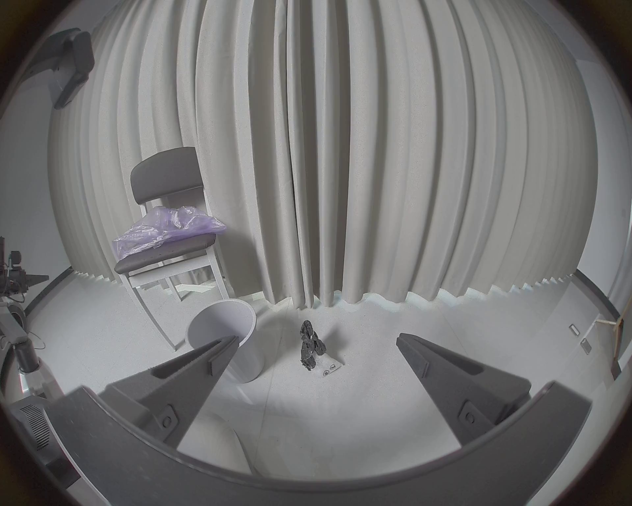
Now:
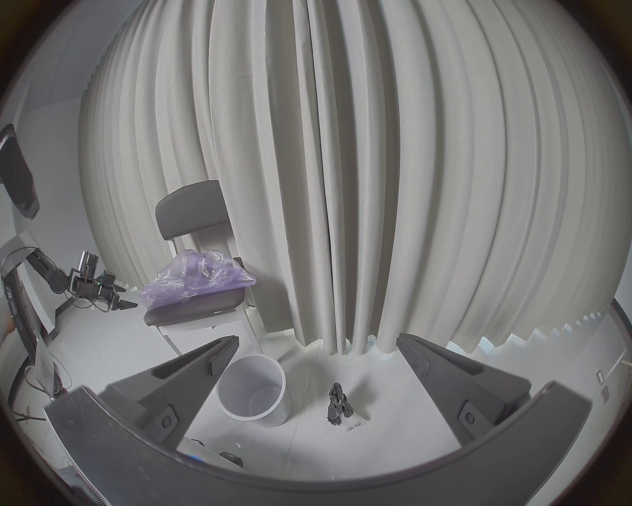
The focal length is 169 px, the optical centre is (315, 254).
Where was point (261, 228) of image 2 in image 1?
[232, 184]
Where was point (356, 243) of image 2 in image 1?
[316, 191]
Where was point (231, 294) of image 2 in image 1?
[203, 237]
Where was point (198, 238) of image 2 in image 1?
[169, 202]
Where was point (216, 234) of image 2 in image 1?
[186, 199]
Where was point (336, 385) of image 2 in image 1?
[306, 323]
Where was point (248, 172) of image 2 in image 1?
[223, 134]
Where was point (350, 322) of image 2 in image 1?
[315, 276]
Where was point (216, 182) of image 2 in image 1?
[192, 148]
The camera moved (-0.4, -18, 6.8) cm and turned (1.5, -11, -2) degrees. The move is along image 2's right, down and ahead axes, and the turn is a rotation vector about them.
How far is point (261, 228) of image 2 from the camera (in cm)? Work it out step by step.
Same point in image 1: (232, 184)
Lens distortion: too large to triangulate
Estimated depth ≈ 61.2 cm
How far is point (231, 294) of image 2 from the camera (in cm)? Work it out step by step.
Same point in image 1: (203, 237)
Lens distortion: too large to triangulate
Estimated depth ≈ 50.0 cm
